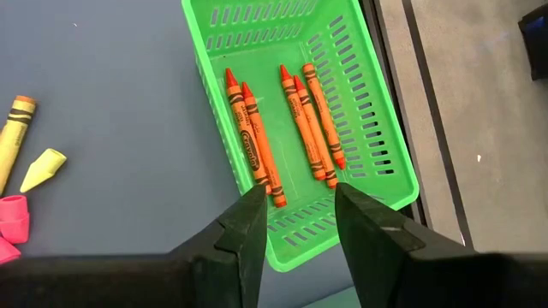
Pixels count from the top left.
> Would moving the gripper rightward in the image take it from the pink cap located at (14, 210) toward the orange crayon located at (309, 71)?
yes
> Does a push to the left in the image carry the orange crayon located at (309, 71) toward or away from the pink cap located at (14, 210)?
toward
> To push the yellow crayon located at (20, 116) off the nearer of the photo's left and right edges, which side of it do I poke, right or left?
right
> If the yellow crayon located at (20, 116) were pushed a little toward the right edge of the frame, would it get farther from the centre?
no
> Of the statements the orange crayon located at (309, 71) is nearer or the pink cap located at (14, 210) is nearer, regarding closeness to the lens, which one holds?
the pink cap is nearer
